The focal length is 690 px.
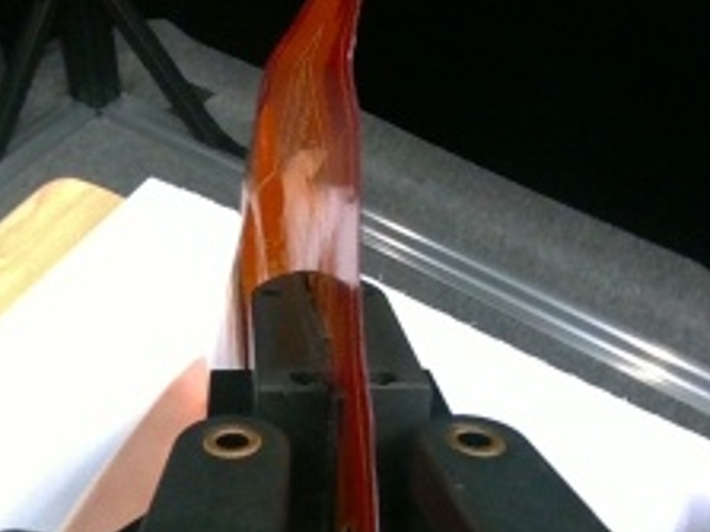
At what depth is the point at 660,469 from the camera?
0.374 meters

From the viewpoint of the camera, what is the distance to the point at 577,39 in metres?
1.149

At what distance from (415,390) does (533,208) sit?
1406mm

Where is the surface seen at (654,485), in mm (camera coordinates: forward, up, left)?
(367, -111, -149)

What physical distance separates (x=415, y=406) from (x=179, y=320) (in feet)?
1.055

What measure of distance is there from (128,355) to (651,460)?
28.0 centimetres

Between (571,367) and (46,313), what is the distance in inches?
39.16

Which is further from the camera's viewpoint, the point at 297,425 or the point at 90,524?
the point at 90,524

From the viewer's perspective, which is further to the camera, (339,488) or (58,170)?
(58,170)

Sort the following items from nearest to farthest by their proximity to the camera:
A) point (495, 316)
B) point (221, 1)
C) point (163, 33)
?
point (495, 316) → point (221, 1) → point (163, 33)

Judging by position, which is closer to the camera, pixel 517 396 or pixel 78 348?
pixel 78 348

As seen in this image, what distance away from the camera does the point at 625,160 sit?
125.5cm

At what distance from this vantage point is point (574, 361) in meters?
1.216

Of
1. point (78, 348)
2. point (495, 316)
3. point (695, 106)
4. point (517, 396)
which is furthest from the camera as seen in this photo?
point (495, 316)

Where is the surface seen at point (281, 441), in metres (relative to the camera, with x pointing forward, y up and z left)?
(0.072, -0.019, 0.008)

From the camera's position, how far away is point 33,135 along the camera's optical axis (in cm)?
138.9

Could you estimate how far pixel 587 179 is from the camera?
1.313m

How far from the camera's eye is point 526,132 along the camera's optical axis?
1.298 metres

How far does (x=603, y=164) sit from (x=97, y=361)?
1096mm

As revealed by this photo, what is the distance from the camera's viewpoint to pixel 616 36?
112.3cm

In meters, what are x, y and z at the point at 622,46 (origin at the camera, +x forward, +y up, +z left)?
(1.128, 0.327, -0.392)

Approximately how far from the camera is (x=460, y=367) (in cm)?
39.6

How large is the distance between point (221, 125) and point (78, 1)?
14.56 inches
